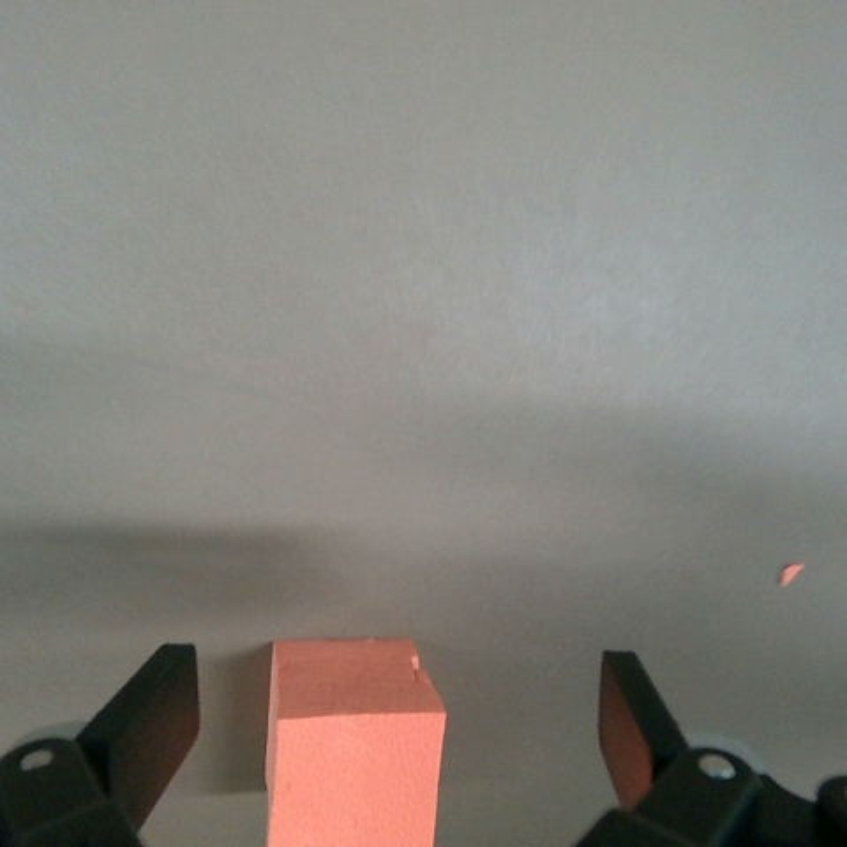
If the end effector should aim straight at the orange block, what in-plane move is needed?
2.0 centimetres to the left / 5.2 centimetres down
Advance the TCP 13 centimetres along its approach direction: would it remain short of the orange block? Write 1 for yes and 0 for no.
0
